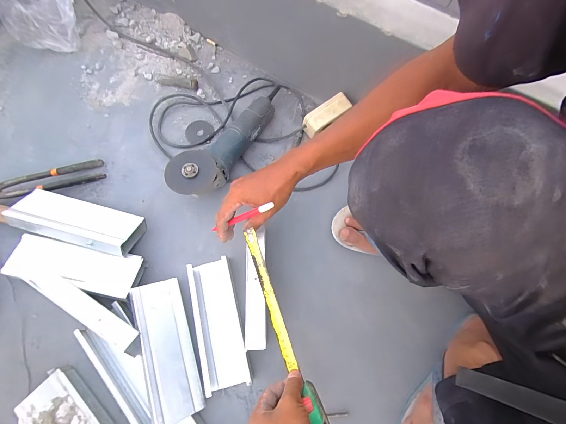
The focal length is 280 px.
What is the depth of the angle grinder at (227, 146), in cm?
58.3
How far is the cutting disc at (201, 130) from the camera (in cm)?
63.1
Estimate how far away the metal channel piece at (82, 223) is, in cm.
52.4
